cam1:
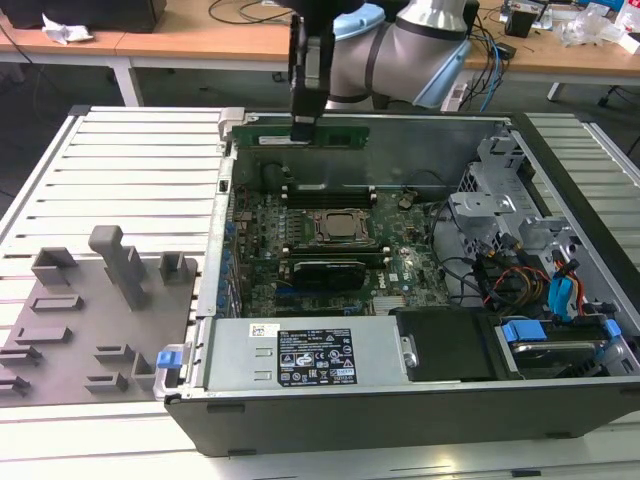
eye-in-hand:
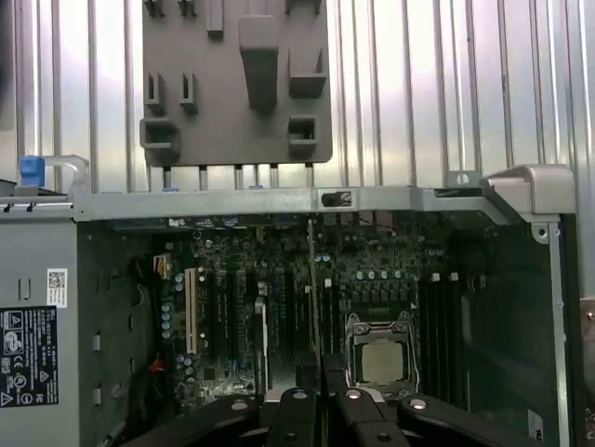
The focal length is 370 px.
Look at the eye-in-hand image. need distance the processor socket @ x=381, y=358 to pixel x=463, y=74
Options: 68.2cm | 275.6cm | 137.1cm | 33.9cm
33.9cm
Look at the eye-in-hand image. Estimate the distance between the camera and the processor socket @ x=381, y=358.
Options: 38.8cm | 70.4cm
38.8cm
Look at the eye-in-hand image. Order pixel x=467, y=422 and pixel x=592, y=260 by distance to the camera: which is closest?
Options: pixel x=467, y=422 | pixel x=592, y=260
pixel x=467, y=422
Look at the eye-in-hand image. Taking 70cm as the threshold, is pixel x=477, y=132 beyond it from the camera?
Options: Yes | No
No
